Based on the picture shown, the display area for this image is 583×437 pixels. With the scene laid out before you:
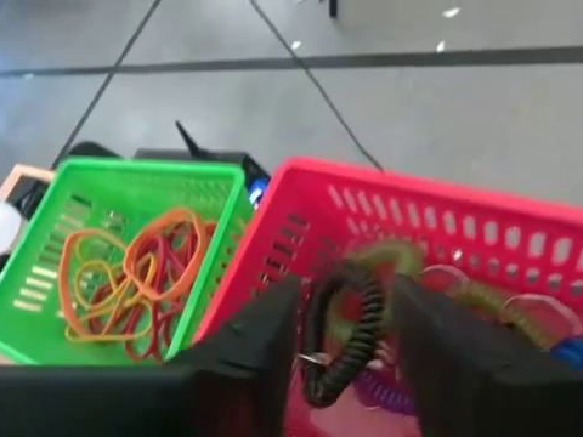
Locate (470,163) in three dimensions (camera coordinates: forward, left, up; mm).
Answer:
(1192, -556, 171)

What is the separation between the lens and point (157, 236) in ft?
0.79

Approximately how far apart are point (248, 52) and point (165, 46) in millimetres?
766

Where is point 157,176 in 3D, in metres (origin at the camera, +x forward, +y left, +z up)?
(0.212, 0.070, 0.022)

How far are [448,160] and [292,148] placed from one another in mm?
623

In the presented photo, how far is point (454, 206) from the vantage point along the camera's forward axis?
5.01 inches

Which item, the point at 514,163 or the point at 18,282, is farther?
the point at 514,163

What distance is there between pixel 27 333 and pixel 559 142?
1.28 m

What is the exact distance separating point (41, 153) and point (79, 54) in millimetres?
930

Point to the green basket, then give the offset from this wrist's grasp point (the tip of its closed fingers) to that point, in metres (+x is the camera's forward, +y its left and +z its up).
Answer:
(38,243), offset (0.137, 0.169, 0.004)

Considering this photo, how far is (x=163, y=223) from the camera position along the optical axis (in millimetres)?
240

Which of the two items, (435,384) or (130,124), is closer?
(435,384)

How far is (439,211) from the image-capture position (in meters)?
0.13

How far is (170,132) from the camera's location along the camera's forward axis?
6.770 feet

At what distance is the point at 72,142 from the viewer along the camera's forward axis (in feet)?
8.36

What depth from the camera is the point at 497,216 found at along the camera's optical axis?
120 mm

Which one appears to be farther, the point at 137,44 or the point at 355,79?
the point at 137,44

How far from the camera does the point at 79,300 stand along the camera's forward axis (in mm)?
257
